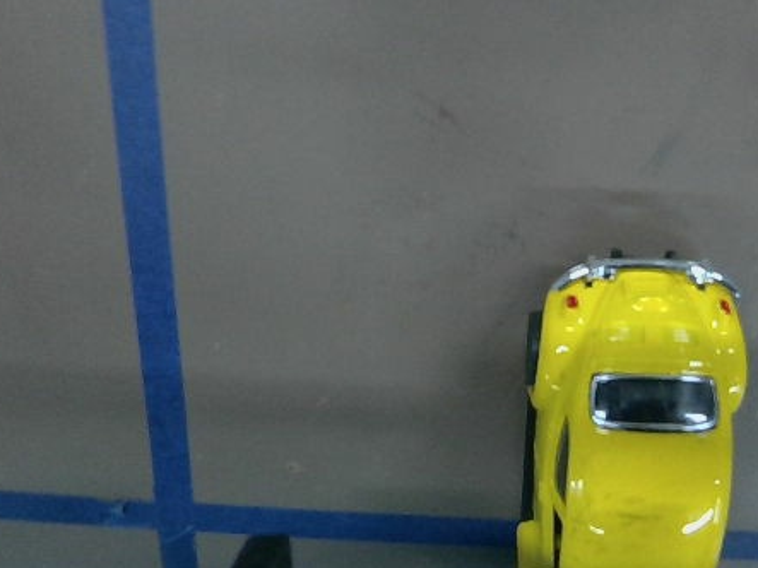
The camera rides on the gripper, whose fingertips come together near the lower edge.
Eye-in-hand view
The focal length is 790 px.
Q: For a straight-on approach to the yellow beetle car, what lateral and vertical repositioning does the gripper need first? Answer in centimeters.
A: 2.1 cm to the right; 4.3 cm up
